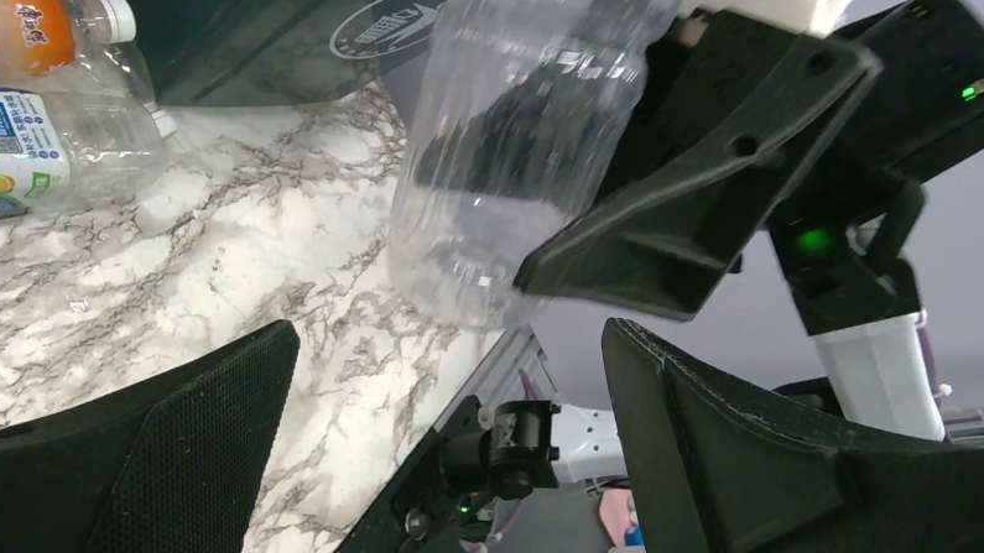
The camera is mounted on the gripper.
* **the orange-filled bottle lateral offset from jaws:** Left: 10 inches.
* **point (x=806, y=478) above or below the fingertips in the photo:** Below.
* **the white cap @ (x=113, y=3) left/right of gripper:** Left.
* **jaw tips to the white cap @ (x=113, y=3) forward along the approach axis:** 11 inches.
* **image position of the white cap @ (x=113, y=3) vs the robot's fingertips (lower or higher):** Higher.
